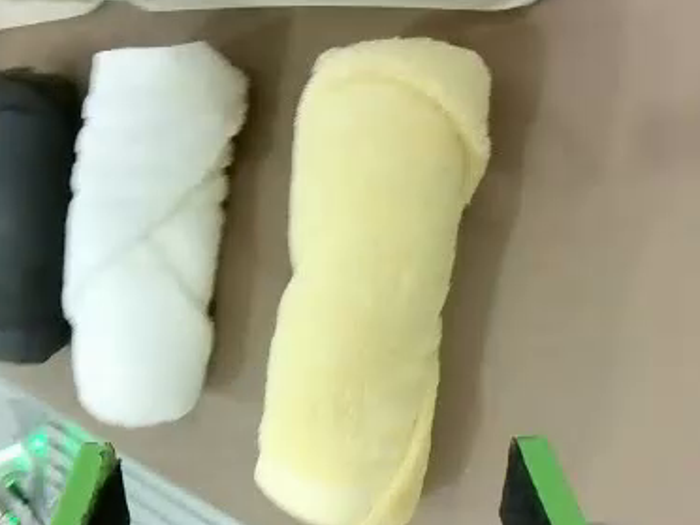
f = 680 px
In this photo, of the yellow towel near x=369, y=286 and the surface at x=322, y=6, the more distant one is the surface at x=322, y=6.
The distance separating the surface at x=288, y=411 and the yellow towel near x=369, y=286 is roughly 6.7 cm.
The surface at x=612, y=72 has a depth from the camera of 27.0 cm.
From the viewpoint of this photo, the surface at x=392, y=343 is 27.5 cm away.
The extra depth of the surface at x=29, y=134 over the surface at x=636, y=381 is 14.2 cm.
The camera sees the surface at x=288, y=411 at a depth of 28.8 cm.
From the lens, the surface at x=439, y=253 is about 27.3 cm away.
